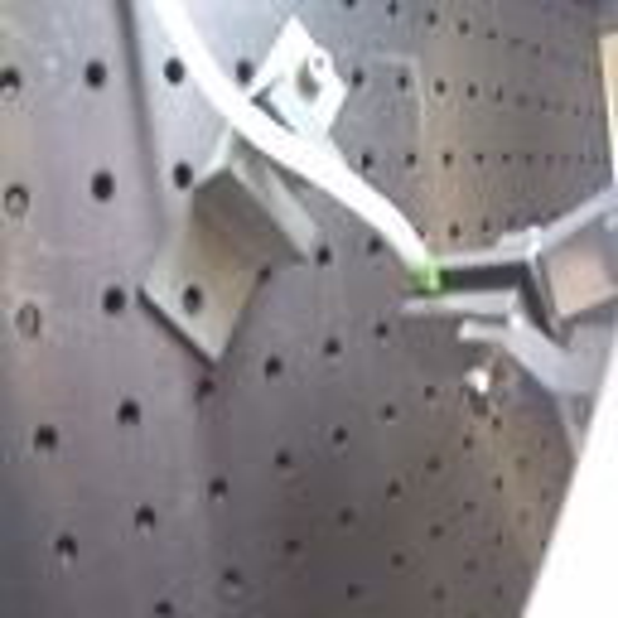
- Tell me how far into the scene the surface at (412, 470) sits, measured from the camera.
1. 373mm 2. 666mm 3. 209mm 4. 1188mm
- 3.
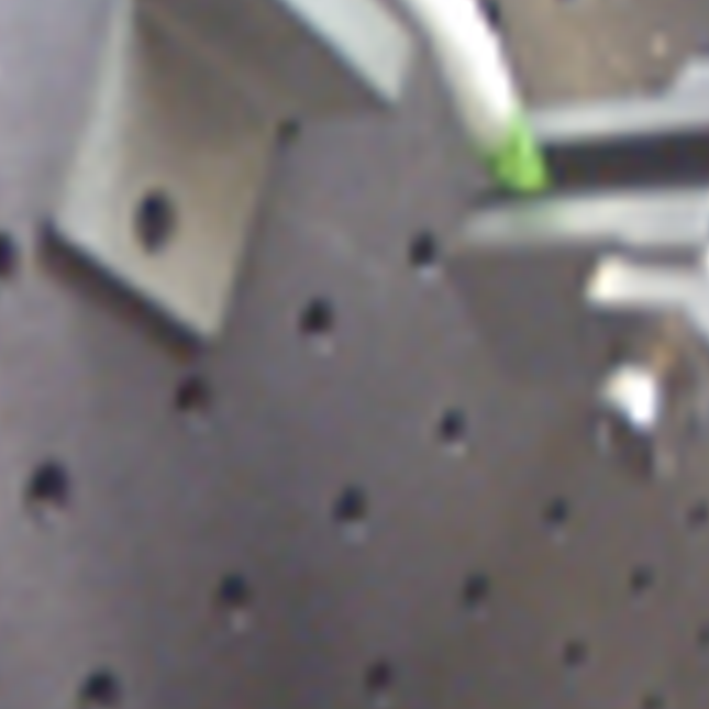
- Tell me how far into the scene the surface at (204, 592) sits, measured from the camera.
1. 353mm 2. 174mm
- 2.
